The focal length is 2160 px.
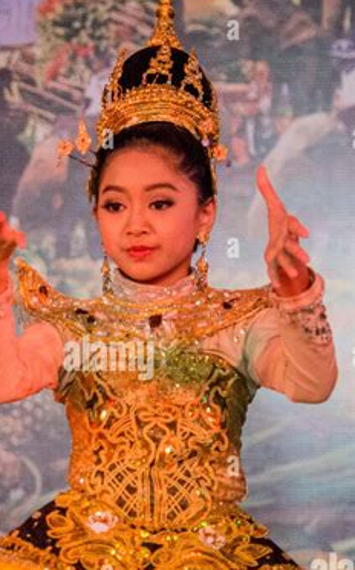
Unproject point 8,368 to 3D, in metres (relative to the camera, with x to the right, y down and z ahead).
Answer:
(-0.34, 0.17, 4.38)

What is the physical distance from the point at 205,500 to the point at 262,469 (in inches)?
59.2

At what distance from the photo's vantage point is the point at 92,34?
5914 millimetres

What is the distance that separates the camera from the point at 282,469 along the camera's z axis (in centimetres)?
579

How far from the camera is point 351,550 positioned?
224 inches

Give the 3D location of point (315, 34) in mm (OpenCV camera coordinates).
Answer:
(373, -673, 5878)

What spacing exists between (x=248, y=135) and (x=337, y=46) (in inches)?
13.2

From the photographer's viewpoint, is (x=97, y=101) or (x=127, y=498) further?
(x=97, y=101)

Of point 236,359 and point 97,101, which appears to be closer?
point 236,359

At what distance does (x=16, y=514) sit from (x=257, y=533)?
1543 millimetres

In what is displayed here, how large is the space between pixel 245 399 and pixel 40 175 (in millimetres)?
1574

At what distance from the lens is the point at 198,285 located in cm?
460

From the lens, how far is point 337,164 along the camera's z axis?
5.85m

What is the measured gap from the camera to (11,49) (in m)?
5.91

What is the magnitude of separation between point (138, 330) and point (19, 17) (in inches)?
67.4

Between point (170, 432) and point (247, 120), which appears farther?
point (247, 120)

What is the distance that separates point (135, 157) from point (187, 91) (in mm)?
199

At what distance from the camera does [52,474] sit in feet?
19.0

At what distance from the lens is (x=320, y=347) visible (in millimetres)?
4272

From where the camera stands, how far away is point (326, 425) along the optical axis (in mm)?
5789

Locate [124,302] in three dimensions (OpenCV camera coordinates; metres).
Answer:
(-0.11, 0.04, 4.52)
